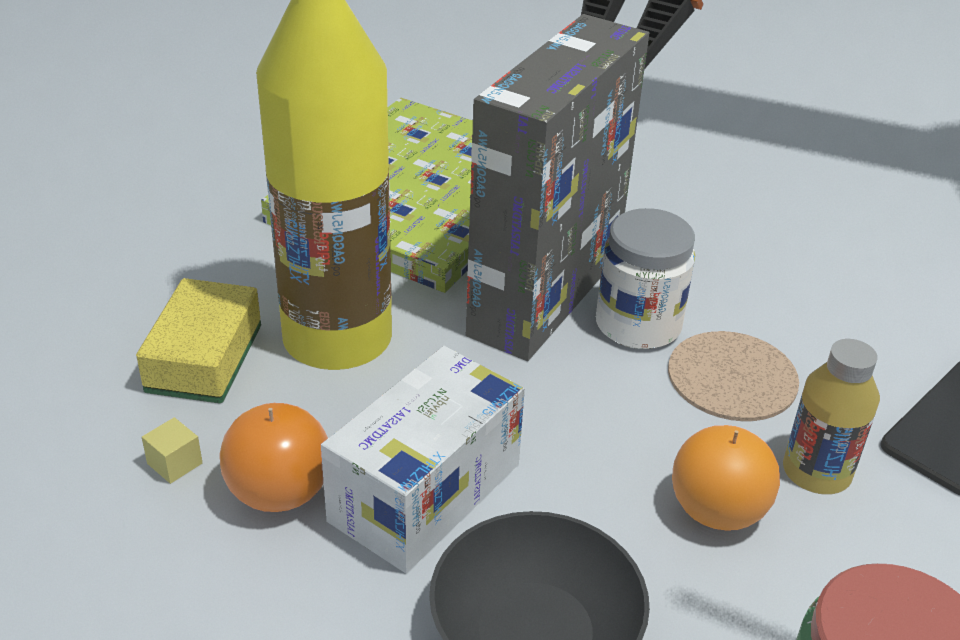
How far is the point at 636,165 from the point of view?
45.02 inches

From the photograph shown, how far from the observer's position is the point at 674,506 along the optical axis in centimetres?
79.6

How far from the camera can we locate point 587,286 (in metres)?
0.972

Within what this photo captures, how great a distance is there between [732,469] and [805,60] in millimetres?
747

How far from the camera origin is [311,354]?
888mm

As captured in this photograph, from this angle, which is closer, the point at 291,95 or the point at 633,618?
the point at 633,618

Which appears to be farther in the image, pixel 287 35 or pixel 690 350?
pixel 690 350

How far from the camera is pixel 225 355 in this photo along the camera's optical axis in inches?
33.51

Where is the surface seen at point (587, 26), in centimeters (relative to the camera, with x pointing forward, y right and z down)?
(88.9, 8.3, -22.7)

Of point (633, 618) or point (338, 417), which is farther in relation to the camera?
point (338, 417)

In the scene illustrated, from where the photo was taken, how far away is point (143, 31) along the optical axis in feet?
4.388

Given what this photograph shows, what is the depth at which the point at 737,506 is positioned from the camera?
29.23 inches

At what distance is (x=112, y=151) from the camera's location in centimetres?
113.1

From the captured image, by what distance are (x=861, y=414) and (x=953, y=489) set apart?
11.1cm

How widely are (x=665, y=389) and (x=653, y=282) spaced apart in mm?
84

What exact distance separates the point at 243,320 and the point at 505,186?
0.230 m

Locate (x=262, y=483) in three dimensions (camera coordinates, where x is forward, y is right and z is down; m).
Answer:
(0.740, -0.140, 0.105)
